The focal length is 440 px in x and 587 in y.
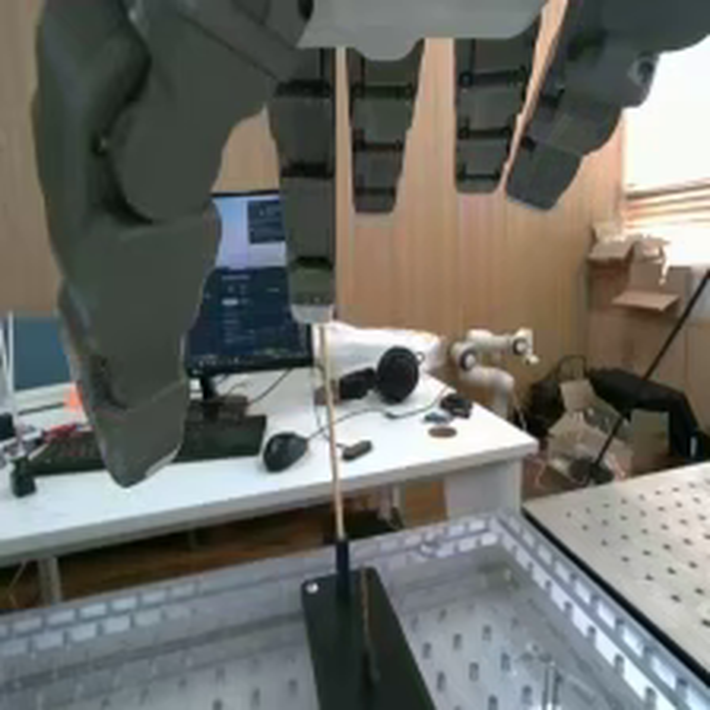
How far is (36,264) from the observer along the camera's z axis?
2309mm

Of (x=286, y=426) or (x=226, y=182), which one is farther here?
(x=226, y=182)

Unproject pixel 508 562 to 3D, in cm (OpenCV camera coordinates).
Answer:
(13.8, 14.6, 40.1)

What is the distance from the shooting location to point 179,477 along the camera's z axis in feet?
2.471

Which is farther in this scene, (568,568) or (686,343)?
(686,343)

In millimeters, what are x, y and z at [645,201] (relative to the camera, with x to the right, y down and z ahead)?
(1975, -796, 2981)

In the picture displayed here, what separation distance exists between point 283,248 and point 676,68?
3.046m

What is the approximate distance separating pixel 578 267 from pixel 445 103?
132.3cm

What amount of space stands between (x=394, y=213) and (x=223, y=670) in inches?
96.84

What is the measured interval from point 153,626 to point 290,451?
421mm

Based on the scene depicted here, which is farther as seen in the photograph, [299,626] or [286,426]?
[286,426]

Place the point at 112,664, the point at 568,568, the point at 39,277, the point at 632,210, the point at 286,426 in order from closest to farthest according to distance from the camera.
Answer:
the point at 112,664
the point at 568,568
the point at 286,426
the point at 39,277
the point at 632,210

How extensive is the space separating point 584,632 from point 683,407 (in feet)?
7.008

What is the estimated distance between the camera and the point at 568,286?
10.110 ft

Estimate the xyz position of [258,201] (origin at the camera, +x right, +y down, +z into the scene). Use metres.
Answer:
(-0.236, -0.268, 1.013)

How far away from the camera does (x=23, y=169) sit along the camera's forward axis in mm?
2259

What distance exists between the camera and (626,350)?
284.2 cm

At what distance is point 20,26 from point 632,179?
378.7 cm

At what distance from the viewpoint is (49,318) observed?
2.190m

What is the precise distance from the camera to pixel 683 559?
39.1cm

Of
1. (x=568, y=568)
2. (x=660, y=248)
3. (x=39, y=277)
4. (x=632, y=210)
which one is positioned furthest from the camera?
(x=632, y=210)

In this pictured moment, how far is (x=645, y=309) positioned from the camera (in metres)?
2.575

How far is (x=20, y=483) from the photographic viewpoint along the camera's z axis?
2.348 ft
